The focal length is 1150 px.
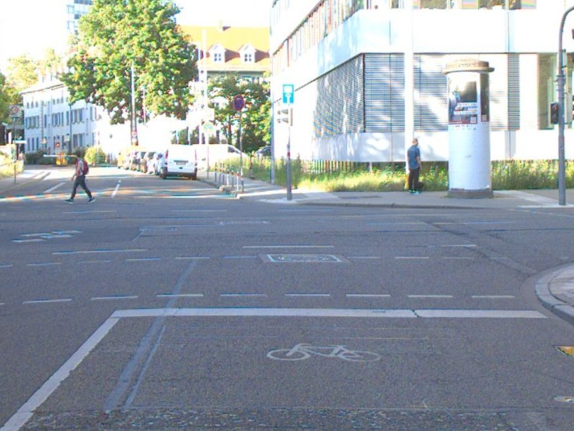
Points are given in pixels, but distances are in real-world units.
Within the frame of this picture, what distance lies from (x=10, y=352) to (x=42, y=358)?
535 mm

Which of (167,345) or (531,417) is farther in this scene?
(167,345)

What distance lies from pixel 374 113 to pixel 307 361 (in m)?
38.7

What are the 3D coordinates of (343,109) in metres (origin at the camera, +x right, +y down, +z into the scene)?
(2.64, -4.68, 53.21)

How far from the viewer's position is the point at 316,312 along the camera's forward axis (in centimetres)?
1134

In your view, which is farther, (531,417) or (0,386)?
(0,386)

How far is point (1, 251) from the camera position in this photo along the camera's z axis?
1913 cm

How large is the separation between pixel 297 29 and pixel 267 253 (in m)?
57.8

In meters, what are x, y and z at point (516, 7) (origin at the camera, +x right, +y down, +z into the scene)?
(9.66, -8.31, 47.40)

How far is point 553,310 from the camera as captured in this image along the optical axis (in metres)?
11.7

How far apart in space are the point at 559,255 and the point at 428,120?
30.5m

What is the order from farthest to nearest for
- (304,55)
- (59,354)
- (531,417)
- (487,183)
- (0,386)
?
(304,55), (487,183), (59,354), (0,386), (531,417)

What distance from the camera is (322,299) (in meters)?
12.3

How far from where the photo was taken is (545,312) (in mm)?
11588

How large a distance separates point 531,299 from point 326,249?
5.77m

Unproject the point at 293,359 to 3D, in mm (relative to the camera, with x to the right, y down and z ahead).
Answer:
(51, 1043, 8791)

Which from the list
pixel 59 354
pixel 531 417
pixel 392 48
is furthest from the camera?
pixel 392 48

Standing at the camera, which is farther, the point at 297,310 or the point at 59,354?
the point at 297,310

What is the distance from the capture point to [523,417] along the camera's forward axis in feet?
23.2

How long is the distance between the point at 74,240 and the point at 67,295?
7882mm

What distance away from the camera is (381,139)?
154ft

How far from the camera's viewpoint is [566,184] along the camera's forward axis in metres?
40.1

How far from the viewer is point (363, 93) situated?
47.2 metres
